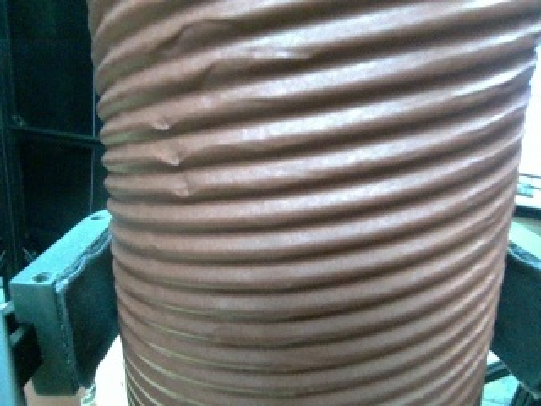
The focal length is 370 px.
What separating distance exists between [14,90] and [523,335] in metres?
1.56

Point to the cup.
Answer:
[308,193]

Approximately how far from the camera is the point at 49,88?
48.54 inches

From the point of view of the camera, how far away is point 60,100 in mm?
1245

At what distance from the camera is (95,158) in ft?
4.25

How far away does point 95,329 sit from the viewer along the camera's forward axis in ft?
0.23

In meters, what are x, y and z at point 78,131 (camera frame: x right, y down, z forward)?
(-0.679, -0.254, 1.274)

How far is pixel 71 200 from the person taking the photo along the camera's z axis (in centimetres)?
136.8

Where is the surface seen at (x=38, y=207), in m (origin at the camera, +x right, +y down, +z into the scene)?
(-0.901, 0.016, 1.389)

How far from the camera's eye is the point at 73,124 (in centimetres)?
126.7

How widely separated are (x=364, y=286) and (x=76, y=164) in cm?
146.3

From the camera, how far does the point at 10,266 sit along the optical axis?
1408 mm

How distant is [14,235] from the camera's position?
4.493ft
